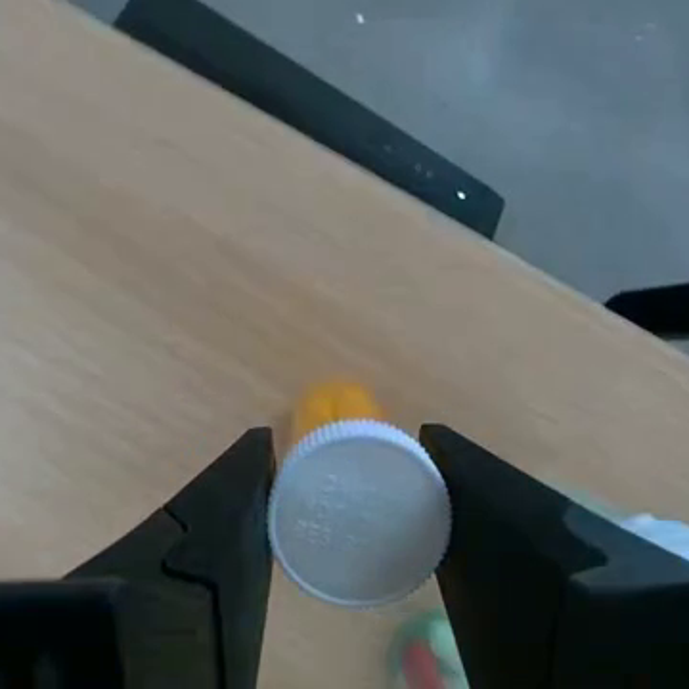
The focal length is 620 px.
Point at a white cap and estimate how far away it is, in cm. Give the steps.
Location: (356, 513)
Endpoints: (358, 422), (358, 605)
Apparent span = 605 − 422 = 183 px
True span ≈ 2.5 cm
Distance = focal length × true span / apparent span = 620 × 2.5 / 183 = 8.5 cm
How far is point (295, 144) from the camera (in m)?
0.149
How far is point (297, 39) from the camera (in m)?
0.999
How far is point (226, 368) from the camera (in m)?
0.147
